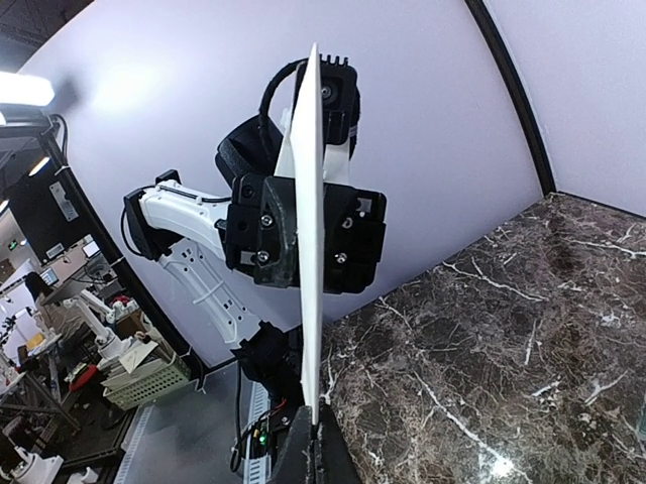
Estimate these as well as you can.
does point (85,200) sit further than 0.9 m away from the lens
Answer in JSON. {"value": false}
Which sits in front relative to the camera, point (35,340) or point (419,280)? Answer in JSON. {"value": "point (419,280)"}
What's the z-distance of point (35,373) from the camera? [meters] Answer in JSON. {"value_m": 2.374}
Which is further into the scene, point (415,118) or point (546,284)? Answer in JSON. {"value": "point (415,118)"}
Point (415,118) from point (419,280), distance? [meters] Answer in JSON. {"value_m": 0.351}
Along the viewing direction, how far away is point (201,263)? [meters] Answer in JSON. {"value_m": 0.529}
Report the point-to-point distance between point (546,284) and point (85,200). [meters] Answer in JSON. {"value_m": 0.945}
